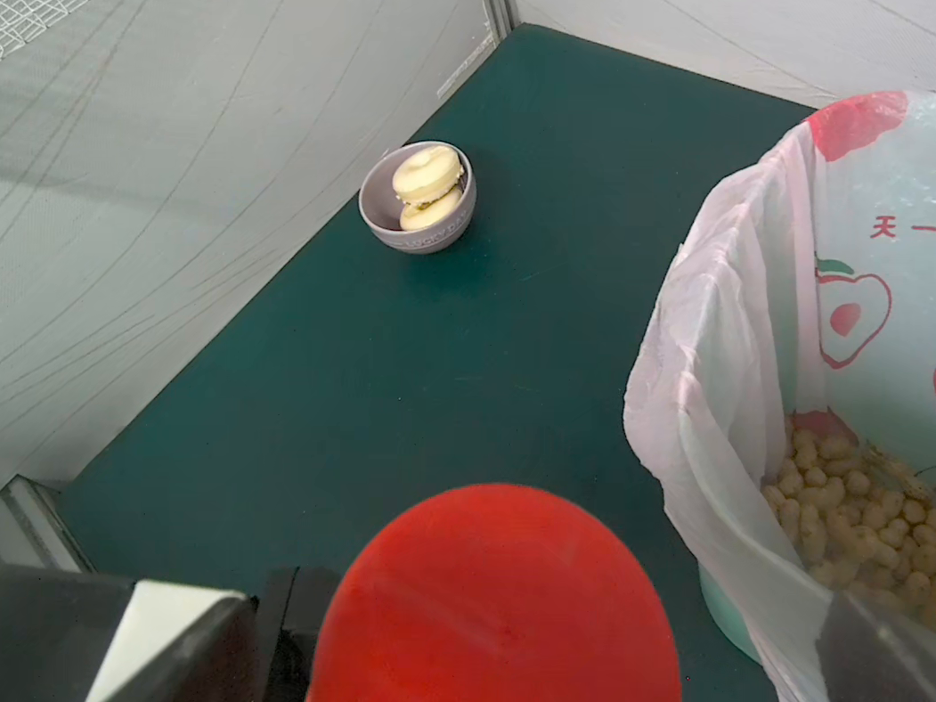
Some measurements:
Does the bagged bin seen at 721,371 lie closer than 10cm to the tips of the claw? (Y/N)
Answer: N
